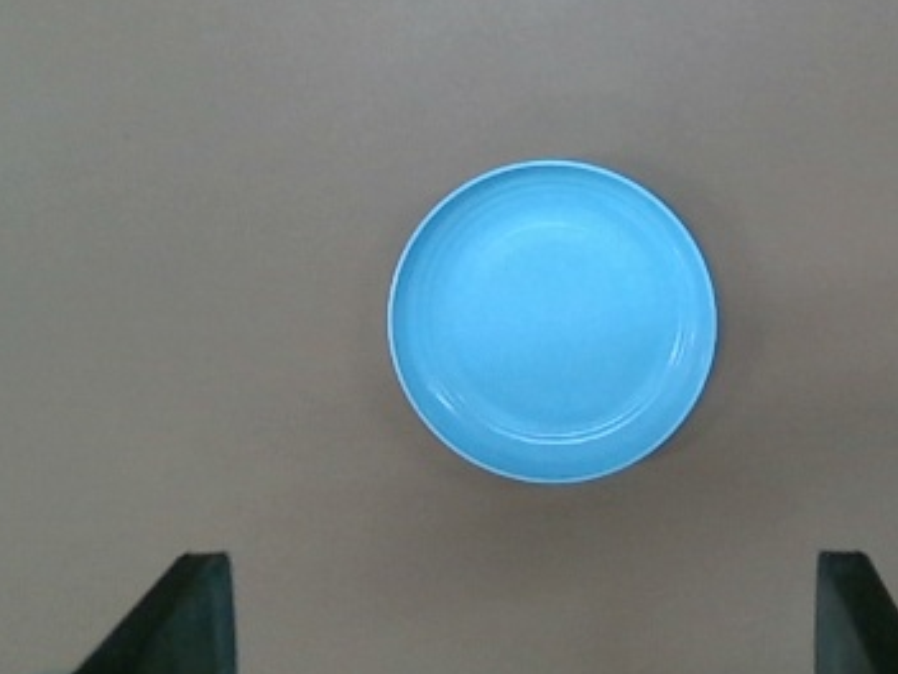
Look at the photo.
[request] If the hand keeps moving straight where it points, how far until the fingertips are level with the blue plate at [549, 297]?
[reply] 445 millimeters.
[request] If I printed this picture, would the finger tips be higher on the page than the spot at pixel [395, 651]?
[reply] Yes.
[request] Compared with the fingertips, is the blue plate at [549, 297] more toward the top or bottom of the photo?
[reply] Top.
